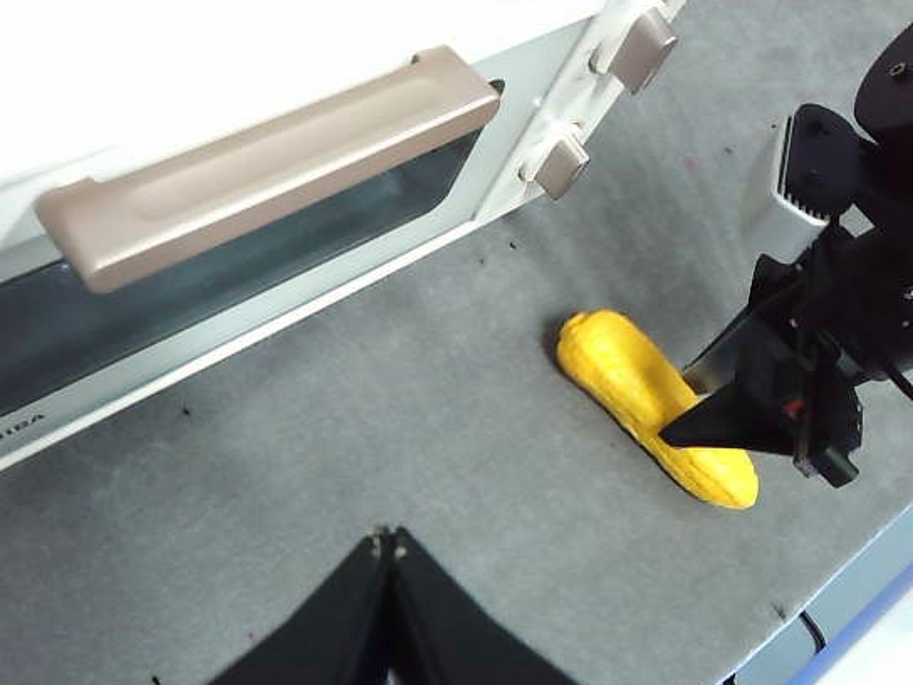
If the corn were mistakenly moved to exactly where the beige handle is, would it shift to the left or right? left
Reading the picture as a north-up map, is the beige handle further south than the corn? no
Tap the corn on its side nearest the beige handle. Does it scoot left or right as the camera sees it? right
Using a camera frame where z increases straight out from the lens, is the z value of the beige handle larger than that of the corn? no
Suppose the image is rotated 180 degrees. Which of the corn or the beige handle would end up nearer the bottom edge? the beige handle
